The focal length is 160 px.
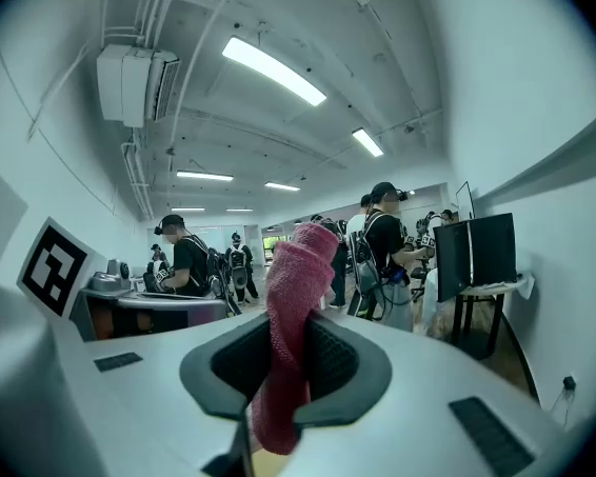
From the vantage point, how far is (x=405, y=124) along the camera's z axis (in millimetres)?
2295

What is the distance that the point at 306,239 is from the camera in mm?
105

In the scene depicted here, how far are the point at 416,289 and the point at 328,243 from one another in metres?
3.317

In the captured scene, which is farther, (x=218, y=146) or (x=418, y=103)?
(x=218, y=146)

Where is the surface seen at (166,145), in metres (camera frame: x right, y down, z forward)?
(-2.771, -1.931, 2.437)

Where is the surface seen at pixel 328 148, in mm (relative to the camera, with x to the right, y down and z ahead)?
(770, -2237, 3619)

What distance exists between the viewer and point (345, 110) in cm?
232.7

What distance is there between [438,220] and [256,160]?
4.686 meters

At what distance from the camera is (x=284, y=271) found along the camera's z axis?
0.313 feet

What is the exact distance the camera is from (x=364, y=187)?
14.455 feet

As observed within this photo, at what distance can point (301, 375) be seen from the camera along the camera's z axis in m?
0.086

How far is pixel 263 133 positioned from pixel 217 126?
927mm

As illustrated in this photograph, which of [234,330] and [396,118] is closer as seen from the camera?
[234,330]

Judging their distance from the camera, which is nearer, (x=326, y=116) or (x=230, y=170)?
(x=326, y=116)

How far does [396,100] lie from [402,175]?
221.3cm

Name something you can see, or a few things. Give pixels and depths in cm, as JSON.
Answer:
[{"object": "cloth", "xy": [296, 311], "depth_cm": 8.9}]

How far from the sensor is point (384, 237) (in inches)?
44.53

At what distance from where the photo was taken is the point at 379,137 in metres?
2.903
